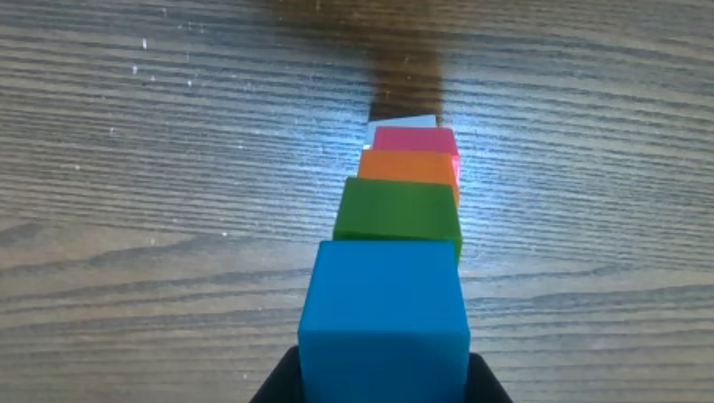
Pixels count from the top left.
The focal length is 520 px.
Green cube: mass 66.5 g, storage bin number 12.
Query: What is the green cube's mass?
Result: The green cube's mass is 66.5 g.
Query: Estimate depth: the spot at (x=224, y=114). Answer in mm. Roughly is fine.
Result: That's 200 millimetres.
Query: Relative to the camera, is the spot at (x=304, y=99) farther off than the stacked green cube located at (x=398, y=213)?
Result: yes
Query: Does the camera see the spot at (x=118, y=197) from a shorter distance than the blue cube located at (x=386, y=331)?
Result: no
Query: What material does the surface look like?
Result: Wood
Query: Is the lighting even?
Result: No, there is a bright bluish glare around the cubes and a dark shadow near the top.
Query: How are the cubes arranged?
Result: Stacked in a tower
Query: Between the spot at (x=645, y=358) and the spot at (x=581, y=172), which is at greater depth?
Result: The spot at (x=645, y=358) lies farther out.
